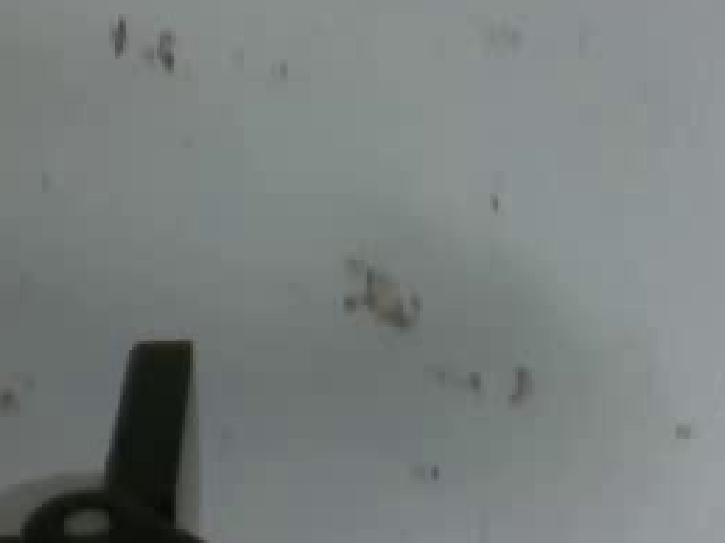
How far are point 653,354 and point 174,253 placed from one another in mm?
83

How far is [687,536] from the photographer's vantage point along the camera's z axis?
0.931 feet

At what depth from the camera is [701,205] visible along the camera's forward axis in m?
0.29

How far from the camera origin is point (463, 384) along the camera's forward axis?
28.6 cm

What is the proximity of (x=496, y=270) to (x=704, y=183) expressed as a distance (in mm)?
39

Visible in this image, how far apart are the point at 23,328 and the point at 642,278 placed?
10.5 centimetres

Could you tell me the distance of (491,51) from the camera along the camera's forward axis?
297mm

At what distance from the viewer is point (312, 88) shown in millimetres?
294

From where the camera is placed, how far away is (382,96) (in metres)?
0.29

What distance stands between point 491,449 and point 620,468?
0.02 m

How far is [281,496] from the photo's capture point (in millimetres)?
282

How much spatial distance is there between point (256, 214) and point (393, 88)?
33mm

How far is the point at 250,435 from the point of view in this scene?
11.15 inches

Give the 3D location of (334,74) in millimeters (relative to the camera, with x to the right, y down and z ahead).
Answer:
(-5, -35, 295)

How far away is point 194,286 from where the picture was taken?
0.941 feet

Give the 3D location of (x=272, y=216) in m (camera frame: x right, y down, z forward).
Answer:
(-0.015, -0.009, 0.289)

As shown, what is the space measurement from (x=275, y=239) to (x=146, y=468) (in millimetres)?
140

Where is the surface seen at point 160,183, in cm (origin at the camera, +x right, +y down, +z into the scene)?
(-3.5, -1.5, 29.0)
